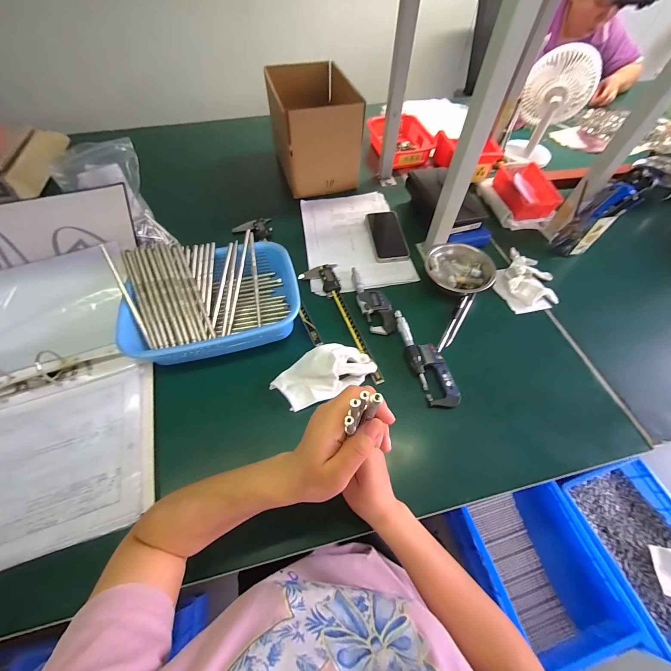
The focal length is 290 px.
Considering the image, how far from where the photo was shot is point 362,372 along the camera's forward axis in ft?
1.535

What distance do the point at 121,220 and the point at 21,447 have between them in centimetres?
41.6

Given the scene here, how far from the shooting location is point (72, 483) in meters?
0.382

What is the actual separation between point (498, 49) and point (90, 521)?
0.755 metres

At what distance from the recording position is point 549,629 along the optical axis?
28.26 inches

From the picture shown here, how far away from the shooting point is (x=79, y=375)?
45.6 centimetres

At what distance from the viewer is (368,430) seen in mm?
224

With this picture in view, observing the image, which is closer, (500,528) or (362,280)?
(362,280)

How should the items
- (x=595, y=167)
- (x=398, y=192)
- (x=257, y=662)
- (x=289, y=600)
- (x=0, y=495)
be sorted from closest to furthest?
1. (x=257, y=662)
2. (x=289, y=600)
3. (x=0, y=495)
4. (x=595, y=167)
5. (x=398, y=192)

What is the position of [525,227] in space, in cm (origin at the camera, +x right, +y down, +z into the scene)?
(43.9, -24.9, 67.2)

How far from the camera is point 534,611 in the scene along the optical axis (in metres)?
0.739

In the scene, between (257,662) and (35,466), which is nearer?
(257,662)

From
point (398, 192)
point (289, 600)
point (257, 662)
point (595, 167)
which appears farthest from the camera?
point (398, 192)

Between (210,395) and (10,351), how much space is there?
344 millimetres

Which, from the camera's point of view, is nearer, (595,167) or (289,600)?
(289,600)

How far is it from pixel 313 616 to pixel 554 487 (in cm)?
89.1

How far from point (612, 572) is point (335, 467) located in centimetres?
97.7

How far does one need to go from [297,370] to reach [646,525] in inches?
43.63

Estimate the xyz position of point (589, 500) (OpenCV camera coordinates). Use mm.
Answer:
(745, 485, 854)

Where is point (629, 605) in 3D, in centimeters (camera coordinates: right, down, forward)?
(69.5, 63.9, 68.7)

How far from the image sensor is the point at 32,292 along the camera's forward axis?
0.506 meters

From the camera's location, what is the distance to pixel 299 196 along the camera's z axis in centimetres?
72.9

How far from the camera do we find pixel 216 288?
524mm
